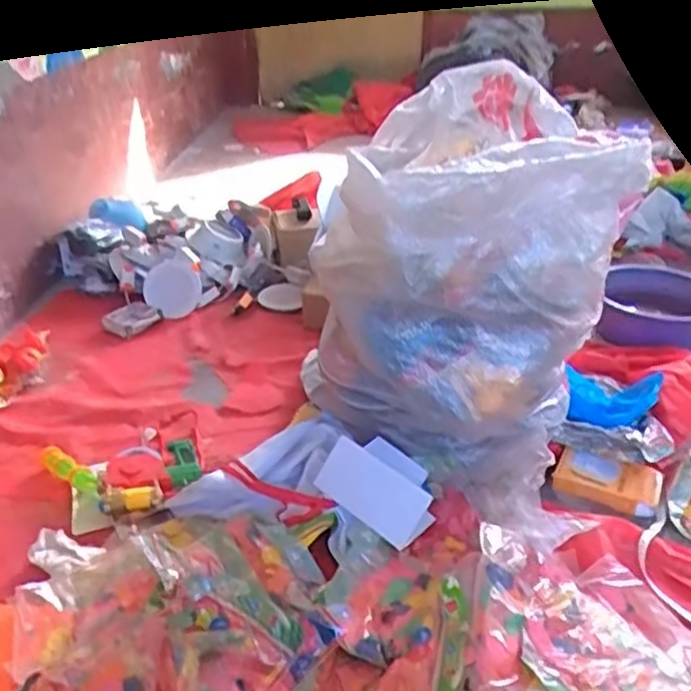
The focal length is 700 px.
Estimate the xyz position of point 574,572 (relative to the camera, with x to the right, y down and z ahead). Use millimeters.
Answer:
(336, 333, 1021)

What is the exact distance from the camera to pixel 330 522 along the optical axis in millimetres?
1050

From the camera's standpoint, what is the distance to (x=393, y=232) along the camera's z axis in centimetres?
87.2

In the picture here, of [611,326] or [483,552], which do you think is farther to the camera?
[611,326]

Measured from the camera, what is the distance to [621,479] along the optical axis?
113.6cm

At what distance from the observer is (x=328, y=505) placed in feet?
3.458

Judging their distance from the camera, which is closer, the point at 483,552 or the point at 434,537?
the point at 483,552

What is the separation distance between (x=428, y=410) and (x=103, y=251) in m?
1.189

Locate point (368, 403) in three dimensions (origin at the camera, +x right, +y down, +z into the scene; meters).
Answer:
(0.035, 0.089, 1.077)

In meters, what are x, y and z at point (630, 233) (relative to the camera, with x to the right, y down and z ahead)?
(0.811, -0.318, 1.983)

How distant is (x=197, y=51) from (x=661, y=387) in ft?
6.941

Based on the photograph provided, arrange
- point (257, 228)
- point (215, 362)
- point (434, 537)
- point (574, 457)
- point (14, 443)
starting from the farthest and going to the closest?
point (257, 228) > point (215, 362) > point (14, 443) > point (574, 457) > point (434, 537)

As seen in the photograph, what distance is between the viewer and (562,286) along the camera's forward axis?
948 millimetres

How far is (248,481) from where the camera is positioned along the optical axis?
1.088 meters

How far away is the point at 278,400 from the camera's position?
142.3 centimetres

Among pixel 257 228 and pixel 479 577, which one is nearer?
pixel 479 577

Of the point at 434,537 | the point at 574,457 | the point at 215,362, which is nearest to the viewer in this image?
the point at 434,537

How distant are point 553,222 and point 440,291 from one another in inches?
6.68

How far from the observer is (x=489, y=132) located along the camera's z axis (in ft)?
3.566

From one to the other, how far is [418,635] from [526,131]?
734mm

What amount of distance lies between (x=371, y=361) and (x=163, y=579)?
1.377 ft

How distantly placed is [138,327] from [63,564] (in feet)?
2.412

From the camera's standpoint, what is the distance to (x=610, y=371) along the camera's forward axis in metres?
1.417
